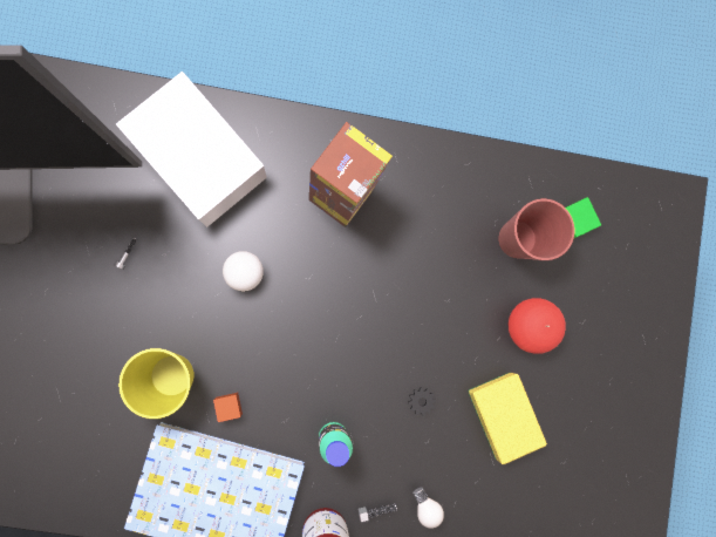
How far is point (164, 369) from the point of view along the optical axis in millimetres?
928

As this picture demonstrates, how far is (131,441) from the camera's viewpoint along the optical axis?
92.1 centimetres

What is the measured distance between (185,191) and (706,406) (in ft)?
4.737

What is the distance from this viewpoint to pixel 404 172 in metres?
0.983

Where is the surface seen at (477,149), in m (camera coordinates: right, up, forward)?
(0.183, 0.182, 0.995)

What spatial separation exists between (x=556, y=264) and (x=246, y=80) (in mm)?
971

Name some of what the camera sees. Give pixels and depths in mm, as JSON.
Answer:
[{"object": "bulb", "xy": [428, 509], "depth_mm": 917}, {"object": "box", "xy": [346, 174], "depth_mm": 762}, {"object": "block", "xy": [227, 407], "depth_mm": 904}, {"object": "ball", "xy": [243, 271], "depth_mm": 895}]

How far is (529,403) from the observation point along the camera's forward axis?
938 mm

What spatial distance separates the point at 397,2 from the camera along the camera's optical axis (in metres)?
1.666

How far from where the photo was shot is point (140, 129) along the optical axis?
2.870 ft

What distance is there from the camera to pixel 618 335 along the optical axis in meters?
0.993

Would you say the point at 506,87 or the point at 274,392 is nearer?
the point at 274,392

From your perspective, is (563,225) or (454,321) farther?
(454,321)

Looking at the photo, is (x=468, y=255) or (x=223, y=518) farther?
(x=468, y=255)

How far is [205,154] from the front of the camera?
0.880 m

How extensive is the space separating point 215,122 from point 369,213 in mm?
259

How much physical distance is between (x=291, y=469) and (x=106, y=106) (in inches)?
23.26

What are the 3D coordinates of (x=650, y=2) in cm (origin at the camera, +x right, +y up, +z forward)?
(77.9, 70.6, 172.6)
